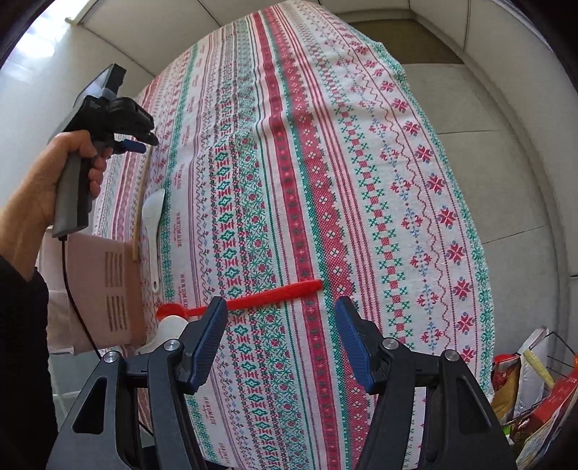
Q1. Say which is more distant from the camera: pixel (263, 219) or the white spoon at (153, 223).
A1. The white spoon at (153, 223).

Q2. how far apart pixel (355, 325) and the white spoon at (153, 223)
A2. 25.4 cm.

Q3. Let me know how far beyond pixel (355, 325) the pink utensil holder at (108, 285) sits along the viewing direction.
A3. 11.5 cm.

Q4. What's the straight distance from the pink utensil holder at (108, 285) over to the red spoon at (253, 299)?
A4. 18.8 cm.

